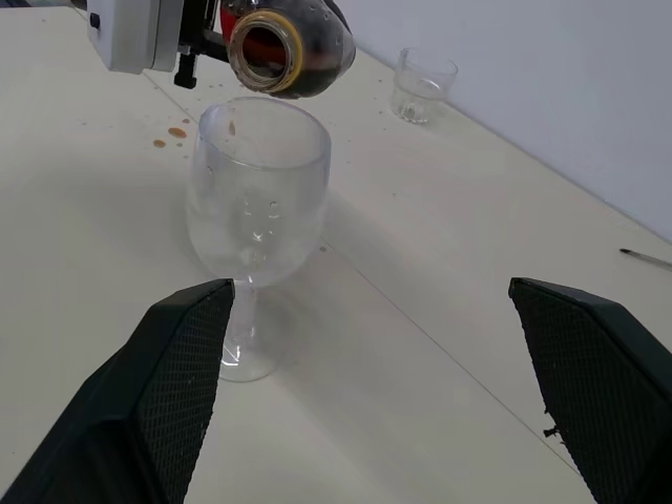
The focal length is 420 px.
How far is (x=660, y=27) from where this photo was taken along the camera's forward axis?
0.452 m

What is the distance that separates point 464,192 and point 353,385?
30.1cm

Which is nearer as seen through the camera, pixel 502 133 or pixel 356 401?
pixel 356 401

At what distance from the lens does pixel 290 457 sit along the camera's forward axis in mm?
260

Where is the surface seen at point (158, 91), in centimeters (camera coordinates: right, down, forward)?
(-20.6, -19.2, 49.6)

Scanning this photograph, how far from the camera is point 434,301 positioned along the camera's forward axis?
1.230 feet

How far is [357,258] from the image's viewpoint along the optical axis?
38.9 centimetres

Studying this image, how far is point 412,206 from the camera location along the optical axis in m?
0.460

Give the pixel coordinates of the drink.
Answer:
(320, 53)

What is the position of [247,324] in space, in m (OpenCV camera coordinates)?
(-0.062, 0.056, 0.315)

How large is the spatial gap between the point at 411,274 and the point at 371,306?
0.060 m

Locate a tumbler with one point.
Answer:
[423,84]

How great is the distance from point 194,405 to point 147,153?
401 mm

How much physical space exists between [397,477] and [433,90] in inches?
19.40

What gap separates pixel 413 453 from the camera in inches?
10.98

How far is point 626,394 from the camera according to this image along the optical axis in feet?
0.210

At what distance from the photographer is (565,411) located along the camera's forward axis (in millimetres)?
81

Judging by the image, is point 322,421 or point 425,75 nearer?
point 322,421

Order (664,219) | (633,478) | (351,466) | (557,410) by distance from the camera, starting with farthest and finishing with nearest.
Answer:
1. (664,219)
2. (351,466)
3. (557,410)
4. (633,478)
